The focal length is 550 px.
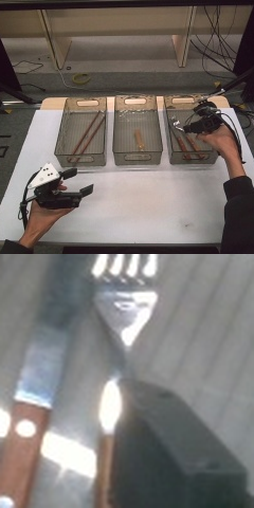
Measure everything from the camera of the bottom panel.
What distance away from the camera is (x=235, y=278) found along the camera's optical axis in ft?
0.765

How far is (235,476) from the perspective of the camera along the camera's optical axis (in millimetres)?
77

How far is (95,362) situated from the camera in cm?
21.2

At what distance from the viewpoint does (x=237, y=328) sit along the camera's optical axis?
0.226 m

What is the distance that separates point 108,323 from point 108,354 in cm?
1.3

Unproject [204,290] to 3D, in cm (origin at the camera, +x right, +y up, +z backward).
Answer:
(2.9, 3.5, -22.9)

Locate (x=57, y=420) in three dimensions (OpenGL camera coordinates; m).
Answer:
(-0.026, -0.014, -0.202)

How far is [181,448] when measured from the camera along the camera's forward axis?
8.2 centimetres

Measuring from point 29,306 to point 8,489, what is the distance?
74 millimetres

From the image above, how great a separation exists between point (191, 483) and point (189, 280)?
16.3cm

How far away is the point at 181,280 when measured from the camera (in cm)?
22.9

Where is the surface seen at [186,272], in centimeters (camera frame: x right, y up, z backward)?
(2.2, 4.3, -23.0)

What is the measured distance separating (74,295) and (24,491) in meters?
0.080

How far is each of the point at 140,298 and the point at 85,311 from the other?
0.022m

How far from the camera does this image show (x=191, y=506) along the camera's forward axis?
3.02 inches

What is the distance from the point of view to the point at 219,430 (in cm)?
21.2

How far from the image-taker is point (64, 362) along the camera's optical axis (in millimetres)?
209
